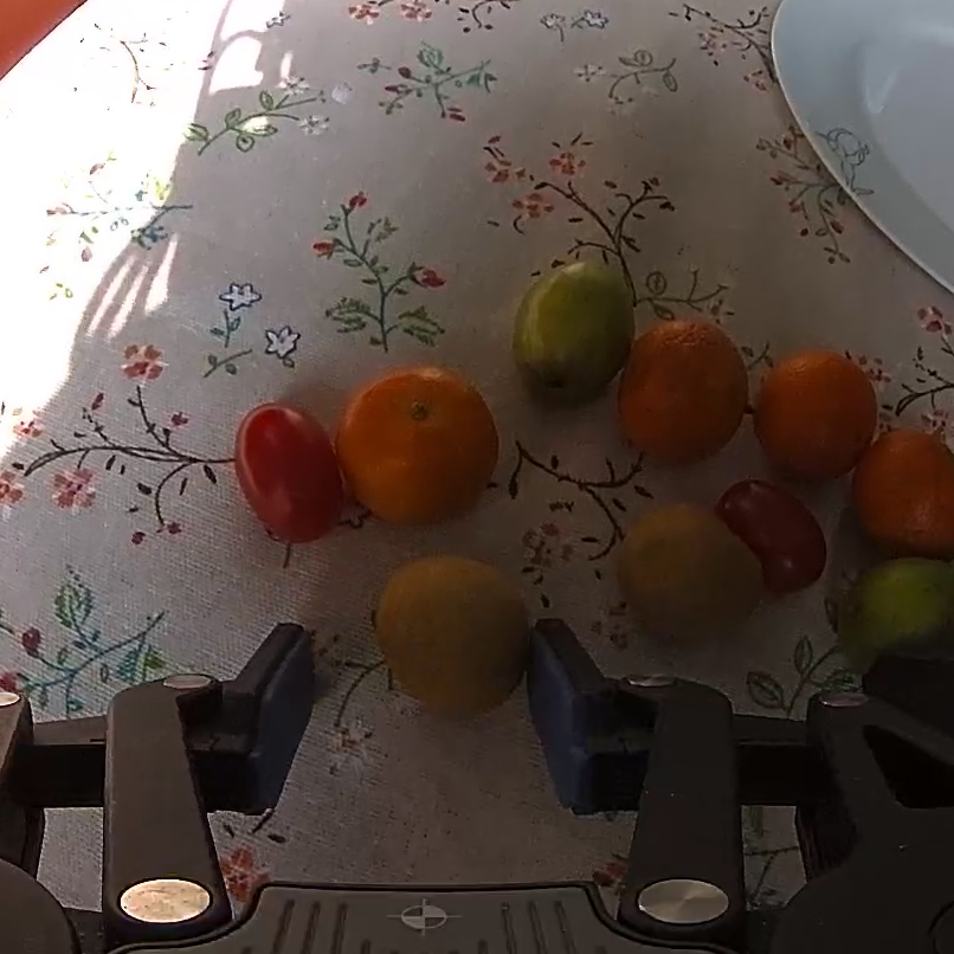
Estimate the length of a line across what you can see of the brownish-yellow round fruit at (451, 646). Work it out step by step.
True size ≈ 2.8 cm
Edge pixels: (451, 556), (451, 713)
Apparent size = 713 − 556 = 157 px
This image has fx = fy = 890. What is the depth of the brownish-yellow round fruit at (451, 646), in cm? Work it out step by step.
Depth = focal length × true size ÷ apparent size = 890 × 2.8 ÷ 157 = 15.9 cm
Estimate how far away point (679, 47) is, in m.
0.277
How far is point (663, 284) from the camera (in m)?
0.226
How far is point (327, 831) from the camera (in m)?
0.151
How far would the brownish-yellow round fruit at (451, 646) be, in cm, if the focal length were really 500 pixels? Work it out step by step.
Depth = focal length × true size ÷ apparent size = 500 × 2.8 ÷ 157 = 8.9 cm
